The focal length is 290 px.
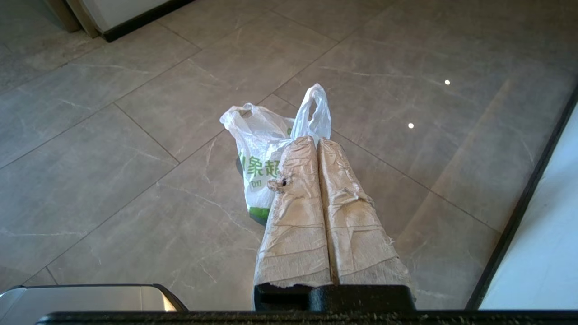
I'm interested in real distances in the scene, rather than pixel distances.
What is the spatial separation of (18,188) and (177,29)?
0.90 metres

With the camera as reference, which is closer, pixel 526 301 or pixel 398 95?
pixel 526 301

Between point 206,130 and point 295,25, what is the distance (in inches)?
27.98

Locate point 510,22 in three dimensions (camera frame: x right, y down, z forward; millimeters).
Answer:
(1036, -667, 1342)

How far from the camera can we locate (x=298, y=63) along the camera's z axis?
118.1 centimetres

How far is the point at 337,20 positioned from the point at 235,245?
113.7 cm

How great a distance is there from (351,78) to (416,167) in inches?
17.35

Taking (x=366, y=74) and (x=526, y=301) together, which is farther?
(x=366, y=74)

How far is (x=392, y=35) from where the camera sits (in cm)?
128.5

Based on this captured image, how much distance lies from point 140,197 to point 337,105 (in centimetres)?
70.8

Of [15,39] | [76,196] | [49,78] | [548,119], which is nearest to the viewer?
[76,196]

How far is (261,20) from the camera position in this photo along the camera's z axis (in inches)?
53.79

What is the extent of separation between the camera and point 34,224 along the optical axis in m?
0.80

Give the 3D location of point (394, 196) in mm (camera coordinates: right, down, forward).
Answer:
(303, 92, 833)

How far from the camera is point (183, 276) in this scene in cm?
71.5

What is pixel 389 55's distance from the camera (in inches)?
47.41

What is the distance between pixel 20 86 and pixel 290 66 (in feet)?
3.50

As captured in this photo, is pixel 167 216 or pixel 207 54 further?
pixel 207 54

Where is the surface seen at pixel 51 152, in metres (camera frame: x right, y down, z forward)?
(-0.779, -0.039, 0.944)

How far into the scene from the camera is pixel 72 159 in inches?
36.53

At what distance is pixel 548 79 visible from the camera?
1.12 meters

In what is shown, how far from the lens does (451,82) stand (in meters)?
1.11

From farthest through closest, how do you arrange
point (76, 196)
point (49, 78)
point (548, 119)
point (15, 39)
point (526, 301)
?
point (15, 39), point (49, 78), point (548, 119), point (76, 196), point (526, 301)
